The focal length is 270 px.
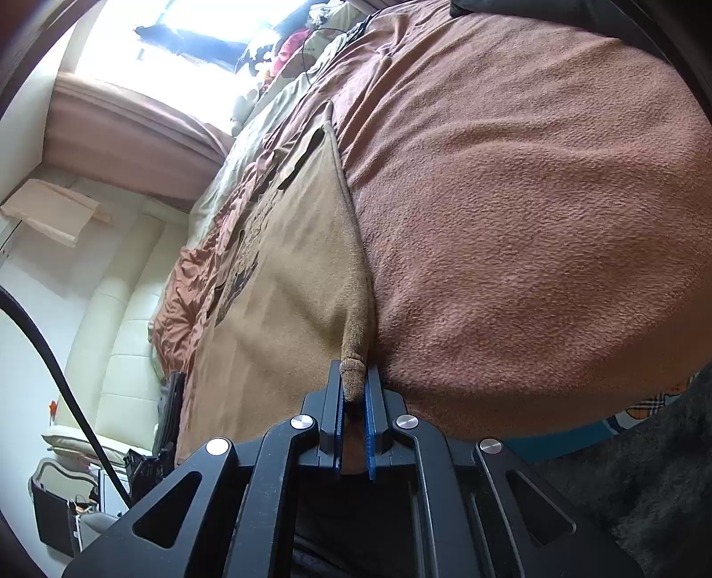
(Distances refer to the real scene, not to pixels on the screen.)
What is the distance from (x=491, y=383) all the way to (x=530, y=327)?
27mm

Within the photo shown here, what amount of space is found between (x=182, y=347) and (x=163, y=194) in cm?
137.4

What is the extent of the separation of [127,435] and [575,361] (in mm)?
1375

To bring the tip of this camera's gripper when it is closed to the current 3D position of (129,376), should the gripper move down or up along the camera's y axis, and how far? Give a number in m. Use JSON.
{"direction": "down", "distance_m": 0.309}

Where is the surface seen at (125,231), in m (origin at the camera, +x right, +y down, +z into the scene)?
(-1.592, -0.488, 1.466)

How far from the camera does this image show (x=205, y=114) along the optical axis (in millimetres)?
1327

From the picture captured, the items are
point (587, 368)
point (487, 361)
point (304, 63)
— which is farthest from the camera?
point (304, 63)

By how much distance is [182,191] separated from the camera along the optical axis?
5.411ft

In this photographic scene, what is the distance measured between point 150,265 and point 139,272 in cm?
9.2

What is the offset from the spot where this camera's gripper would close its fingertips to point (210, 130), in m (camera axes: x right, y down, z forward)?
(-0.869, -1.067, 1.198)

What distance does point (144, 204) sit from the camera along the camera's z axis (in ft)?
5.371

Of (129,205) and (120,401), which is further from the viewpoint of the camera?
(129,205)

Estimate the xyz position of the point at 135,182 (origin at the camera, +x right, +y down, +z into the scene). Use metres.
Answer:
(-1.621, -0.882, 1.506)

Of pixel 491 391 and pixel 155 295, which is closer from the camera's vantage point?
pixel 491 391

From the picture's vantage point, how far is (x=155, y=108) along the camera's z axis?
1100 millimetres

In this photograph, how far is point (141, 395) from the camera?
966mm

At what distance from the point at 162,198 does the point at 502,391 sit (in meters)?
2.353

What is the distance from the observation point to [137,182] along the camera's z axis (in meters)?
1.511

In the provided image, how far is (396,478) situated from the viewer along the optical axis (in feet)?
0.244

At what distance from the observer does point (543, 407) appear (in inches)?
3.49

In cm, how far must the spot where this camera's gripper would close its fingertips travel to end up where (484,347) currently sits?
5.8

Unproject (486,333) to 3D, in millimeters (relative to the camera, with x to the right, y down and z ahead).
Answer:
(53, 13, 108)

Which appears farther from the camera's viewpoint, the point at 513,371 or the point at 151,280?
the point at 151,280

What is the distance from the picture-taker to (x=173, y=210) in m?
1.746

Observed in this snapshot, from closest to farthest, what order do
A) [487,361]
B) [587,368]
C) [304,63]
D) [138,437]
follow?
[587,368], [487,361], [138,437], [304,63]

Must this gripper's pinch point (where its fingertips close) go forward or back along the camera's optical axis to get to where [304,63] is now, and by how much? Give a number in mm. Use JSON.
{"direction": "forward", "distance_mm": 1069}
